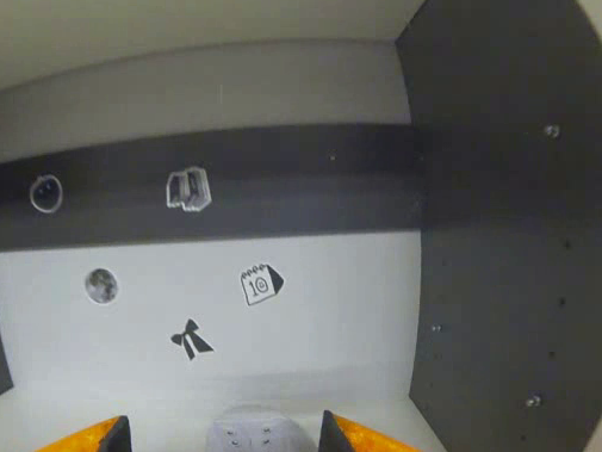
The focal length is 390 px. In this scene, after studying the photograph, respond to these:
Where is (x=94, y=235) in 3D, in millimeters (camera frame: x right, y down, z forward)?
(-206, 7, 344)

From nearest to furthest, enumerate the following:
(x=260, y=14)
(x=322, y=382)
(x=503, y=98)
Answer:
(x=503, y=98) → (x=260, y=14) → (x=322, y=382)

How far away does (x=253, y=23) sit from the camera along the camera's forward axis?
313mm

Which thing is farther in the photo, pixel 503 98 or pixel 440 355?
pixel 440 355

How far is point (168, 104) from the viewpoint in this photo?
1.141 ft

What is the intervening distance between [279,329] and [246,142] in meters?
0.208

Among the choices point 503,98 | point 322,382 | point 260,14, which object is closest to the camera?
point 503,98

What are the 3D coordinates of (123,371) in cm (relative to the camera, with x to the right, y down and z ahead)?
(-18.5, 17.5, 34.6)

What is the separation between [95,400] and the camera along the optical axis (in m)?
0.342

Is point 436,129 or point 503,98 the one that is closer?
point 503,98

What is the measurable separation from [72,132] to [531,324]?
435 millimetres

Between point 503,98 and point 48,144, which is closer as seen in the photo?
point 503,98

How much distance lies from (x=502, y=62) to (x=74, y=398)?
527 mm

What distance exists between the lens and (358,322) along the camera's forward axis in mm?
368

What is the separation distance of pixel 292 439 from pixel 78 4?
42.1 centimetres

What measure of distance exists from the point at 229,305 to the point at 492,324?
0.240 meters

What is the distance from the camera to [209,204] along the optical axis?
353 mm

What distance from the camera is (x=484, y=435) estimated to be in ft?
0.659

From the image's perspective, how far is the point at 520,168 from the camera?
18.7 centimetres

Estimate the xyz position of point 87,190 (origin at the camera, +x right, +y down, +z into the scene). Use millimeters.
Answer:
(-213, -46, 342)

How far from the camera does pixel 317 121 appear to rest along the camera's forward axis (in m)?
0.360

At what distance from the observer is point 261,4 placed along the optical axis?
0.279 metres

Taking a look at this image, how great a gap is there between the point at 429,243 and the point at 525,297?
160mm
